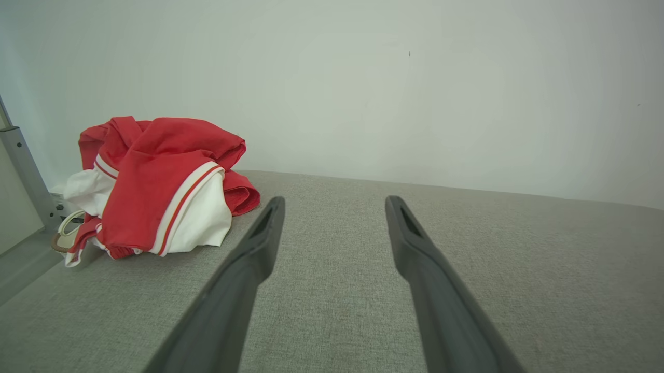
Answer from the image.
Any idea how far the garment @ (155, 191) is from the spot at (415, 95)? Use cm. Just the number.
51.5
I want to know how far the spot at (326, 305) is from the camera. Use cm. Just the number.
22.1
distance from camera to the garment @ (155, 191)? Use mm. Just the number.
239
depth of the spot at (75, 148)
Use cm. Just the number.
66.7
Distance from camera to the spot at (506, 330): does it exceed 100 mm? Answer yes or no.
Yes.
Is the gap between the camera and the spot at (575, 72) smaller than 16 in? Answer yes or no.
No.
